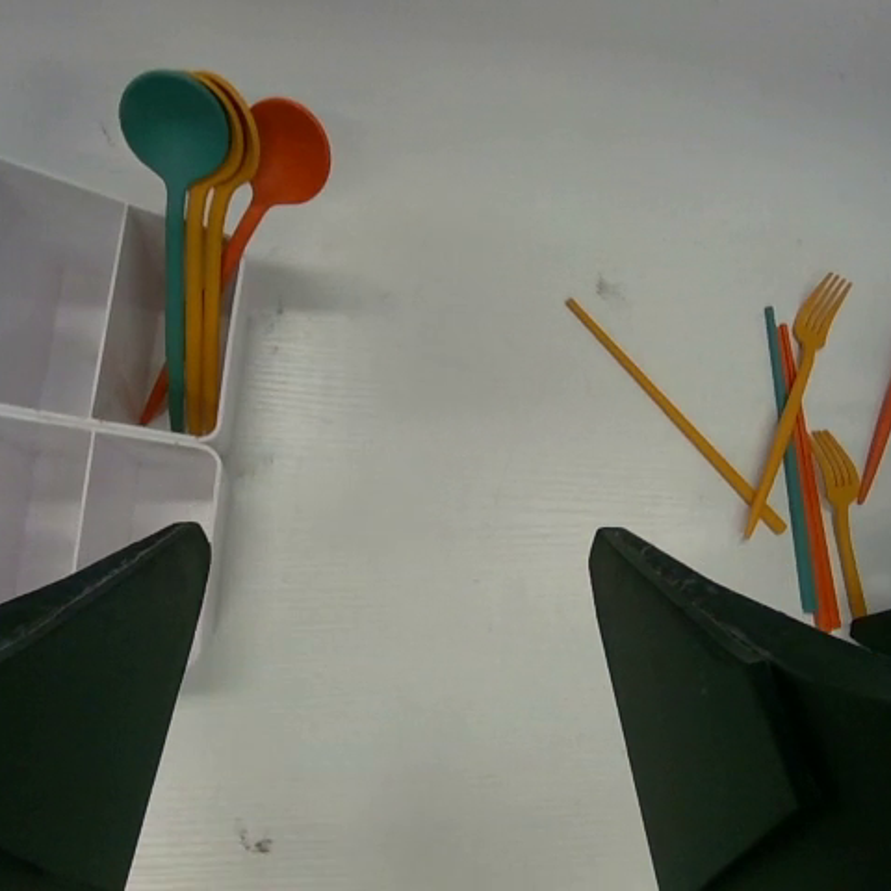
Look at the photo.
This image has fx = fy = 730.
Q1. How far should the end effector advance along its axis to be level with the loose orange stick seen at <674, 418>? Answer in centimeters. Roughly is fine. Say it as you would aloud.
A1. Twenty-one centimetres.

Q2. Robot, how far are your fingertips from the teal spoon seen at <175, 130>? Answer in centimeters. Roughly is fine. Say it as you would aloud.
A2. Twenty-two centimetres.

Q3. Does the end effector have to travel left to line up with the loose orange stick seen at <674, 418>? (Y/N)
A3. N.

